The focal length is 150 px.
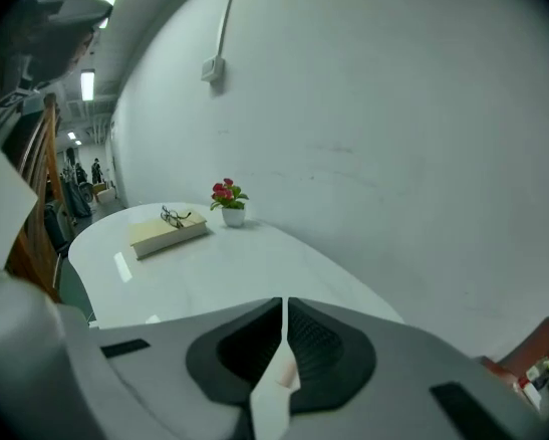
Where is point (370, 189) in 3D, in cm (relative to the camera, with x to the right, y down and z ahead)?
(24.2, -7.9, 33.7)

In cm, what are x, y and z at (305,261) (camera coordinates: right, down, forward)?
(7.7, 10.5, 36.5)

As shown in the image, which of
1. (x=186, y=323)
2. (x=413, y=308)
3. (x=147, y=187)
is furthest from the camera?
(x=147, y=187)

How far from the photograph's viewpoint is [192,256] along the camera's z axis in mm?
367

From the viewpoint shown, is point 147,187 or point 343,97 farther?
point 147,187

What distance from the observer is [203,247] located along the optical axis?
404 mm

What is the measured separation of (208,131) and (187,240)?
18.63 inches

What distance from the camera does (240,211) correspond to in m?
0.49

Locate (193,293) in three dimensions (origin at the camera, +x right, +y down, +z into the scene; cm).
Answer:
(-16.2, 14.4, 26.3)

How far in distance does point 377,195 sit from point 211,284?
440mm

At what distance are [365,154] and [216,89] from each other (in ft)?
2.02

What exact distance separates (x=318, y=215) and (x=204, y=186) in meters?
0.57

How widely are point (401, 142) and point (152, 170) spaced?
159.9 centimetres

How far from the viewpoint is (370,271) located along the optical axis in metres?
0.40

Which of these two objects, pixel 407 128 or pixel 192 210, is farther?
pixel 192 210

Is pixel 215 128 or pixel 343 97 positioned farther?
pixel 215 128

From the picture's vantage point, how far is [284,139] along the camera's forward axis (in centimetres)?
42.2

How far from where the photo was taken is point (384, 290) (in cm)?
38.6

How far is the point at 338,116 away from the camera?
12.71 inches

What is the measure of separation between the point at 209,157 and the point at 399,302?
924 millimetres

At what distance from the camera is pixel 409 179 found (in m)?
0.28

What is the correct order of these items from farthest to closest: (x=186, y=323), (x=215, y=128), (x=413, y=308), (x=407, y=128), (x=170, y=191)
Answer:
(x=170, y=191) > (x=215, y=128) > (x=413, y=308) > (x=407, y=128) > (x=186, y=323)

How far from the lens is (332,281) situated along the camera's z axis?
302 millimetres
